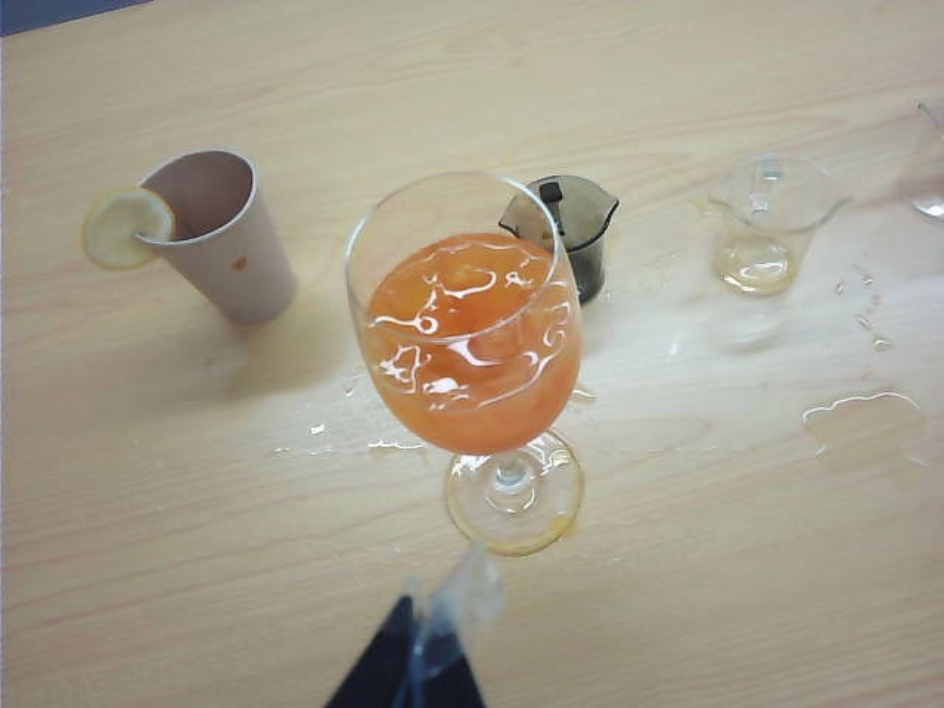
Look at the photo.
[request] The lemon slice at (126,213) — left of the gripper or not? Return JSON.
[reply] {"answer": true}
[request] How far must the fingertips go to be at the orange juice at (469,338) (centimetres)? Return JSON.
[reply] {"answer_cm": 11.0}
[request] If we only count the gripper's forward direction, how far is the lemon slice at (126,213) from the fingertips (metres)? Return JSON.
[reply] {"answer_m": 0.289}
